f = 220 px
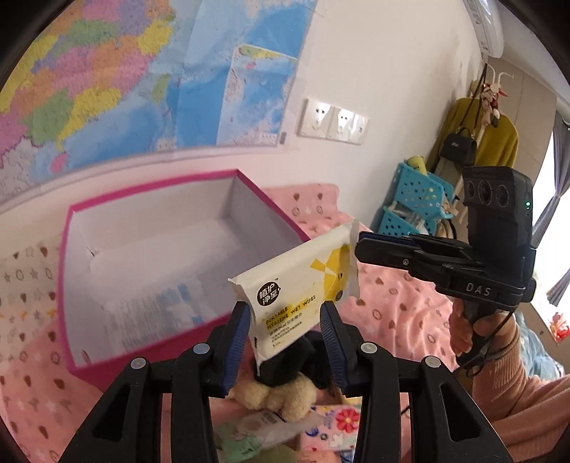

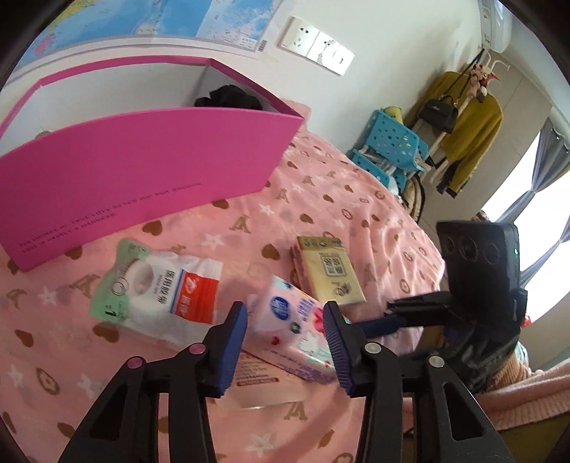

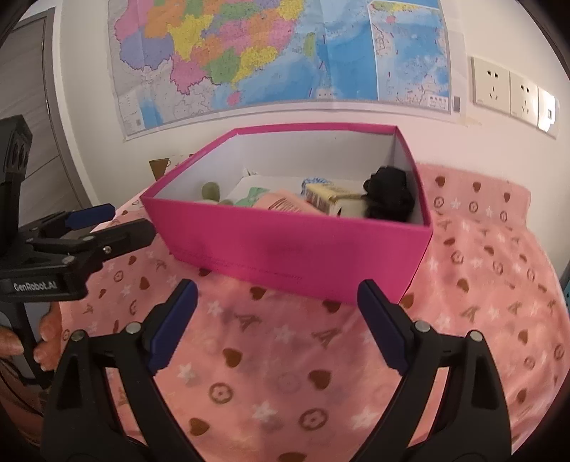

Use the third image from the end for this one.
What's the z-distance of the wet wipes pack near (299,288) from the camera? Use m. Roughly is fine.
0.14 metres.

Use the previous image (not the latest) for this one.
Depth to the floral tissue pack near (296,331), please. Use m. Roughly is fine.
0.13 metres.

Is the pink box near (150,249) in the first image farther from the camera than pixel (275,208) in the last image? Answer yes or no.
Yes.

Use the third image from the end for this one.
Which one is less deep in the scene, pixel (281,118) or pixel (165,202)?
Pixel (165,202).

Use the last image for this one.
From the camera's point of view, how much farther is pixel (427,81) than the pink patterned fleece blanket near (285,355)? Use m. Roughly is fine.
0.07 metres.

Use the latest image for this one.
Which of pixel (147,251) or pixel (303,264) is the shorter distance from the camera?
Pixel (303,264).

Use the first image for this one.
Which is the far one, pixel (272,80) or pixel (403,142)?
Pixel (403,142).

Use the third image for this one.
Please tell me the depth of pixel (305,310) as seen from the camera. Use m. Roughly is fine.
0.20 metres.

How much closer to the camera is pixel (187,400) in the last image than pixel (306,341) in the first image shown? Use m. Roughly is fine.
0.08 metres.

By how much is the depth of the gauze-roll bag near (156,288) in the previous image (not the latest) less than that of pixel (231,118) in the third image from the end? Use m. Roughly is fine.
0.18 metres.

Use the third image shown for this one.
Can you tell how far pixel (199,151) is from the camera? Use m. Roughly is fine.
0.31 metres.

